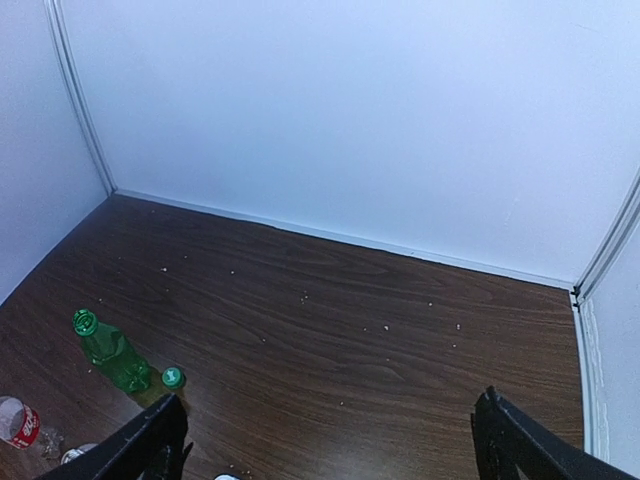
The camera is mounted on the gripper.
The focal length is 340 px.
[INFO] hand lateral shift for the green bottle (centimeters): left by 26.5
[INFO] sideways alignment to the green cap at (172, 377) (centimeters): left by 21.6
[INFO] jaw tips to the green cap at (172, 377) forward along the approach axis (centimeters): 23.9
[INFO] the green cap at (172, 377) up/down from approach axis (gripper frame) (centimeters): down by 25.9
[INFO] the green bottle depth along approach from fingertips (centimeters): 19.2
